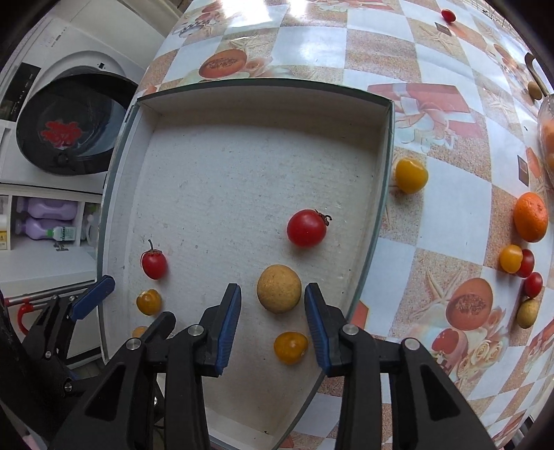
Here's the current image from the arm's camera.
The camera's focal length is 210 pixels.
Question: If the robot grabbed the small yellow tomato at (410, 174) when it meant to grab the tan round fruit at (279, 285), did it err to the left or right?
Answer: right

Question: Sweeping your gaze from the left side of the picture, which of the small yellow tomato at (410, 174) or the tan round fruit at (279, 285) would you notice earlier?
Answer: the tan round fruit

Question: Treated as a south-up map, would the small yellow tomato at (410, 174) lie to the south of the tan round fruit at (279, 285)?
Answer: yes

